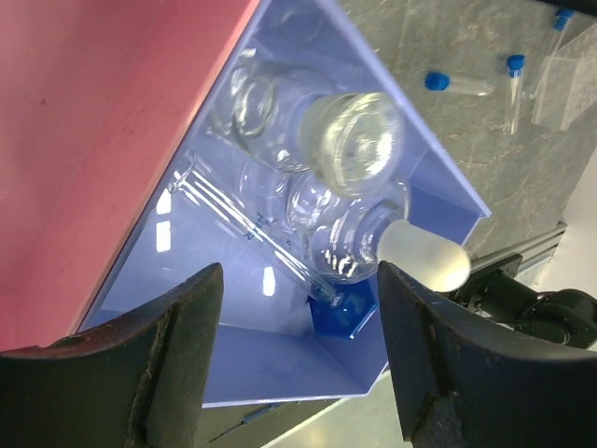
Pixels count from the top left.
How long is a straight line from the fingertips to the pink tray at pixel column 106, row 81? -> It's 11.1 cm.
